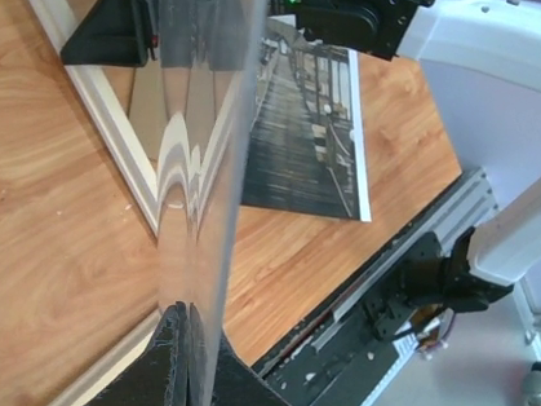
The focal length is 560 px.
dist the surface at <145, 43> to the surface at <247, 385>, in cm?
Around 41.0 centimeters, point to point.
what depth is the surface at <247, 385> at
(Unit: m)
0.089 meters or so.
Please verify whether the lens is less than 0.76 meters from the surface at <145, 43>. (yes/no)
Yes.
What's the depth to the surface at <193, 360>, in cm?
Looks like 10.0 centimeters.
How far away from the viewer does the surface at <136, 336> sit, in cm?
Looks like 49.9 centimeters.
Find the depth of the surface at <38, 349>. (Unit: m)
I'd say 0.441 meters.
